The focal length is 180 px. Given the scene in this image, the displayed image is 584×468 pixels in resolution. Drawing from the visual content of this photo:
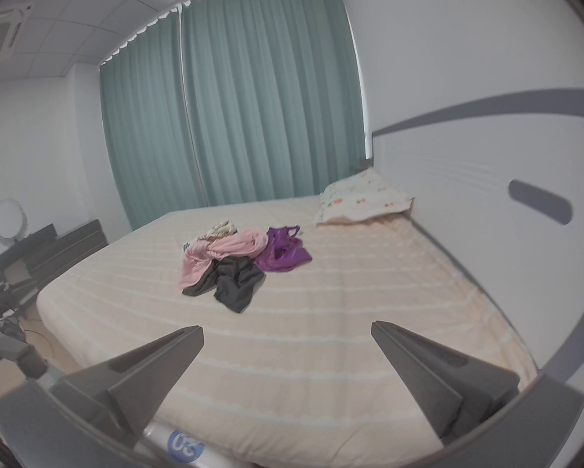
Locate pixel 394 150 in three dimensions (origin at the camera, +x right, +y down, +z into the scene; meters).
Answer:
(0.535, -0.431, 0.848)

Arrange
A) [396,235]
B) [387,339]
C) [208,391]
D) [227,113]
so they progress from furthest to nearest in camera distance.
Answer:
[227,113]
[396,235]
[208,391]
[387,339]

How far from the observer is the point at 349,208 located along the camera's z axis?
32.07 inches

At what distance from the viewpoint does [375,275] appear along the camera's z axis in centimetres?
48.4

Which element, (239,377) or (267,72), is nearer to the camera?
(239,377)

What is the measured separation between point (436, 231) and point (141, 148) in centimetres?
292.8

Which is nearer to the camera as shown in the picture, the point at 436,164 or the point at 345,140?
the point at 436,164

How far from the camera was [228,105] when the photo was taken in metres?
1.506

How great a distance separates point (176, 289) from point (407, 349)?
642 mm

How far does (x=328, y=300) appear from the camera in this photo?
1.401 ft

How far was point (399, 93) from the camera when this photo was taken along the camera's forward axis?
0.684 meters

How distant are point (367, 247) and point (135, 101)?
292.7 cm

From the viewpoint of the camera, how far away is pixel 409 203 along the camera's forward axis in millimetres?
710

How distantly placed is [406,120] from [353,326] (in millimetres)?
845

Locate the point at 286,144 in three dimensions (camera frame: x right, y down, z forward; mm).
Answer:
(-47, -827, 1620)

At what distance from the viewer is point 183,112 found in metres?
1.562

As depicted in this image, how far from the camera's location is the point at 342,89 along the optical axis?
134.8 centimetres

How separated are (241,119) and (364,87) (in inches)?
44.71

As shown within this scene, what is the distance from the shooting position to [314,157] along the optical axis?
165.0cm

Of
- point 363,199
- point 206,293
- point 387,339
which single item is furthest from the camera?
point 363,199

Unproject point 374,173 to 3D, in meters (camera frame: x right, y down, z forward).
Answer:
(0.549, -0.401, 1.140)

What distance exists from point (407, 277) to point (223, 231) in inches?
23.34

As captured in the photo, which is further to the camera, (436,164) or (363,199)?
(363,199)
